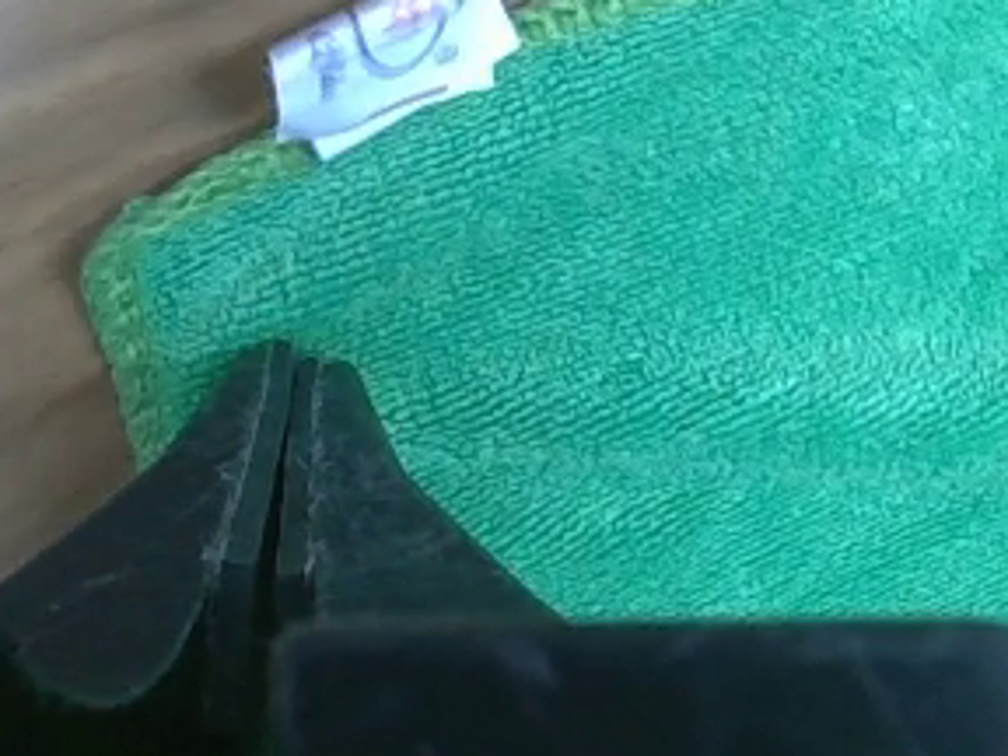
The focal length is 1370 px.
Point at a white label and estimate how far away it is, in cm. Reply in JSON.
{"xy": [393, 47], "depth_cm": 14.5}
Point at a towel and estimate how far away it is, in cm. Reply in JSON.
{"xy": [901, 281], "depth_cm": 16.3}
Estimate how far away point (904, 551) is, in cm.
17.1
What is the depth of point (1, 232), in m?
0.144
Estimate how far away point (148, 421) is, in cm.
15.0
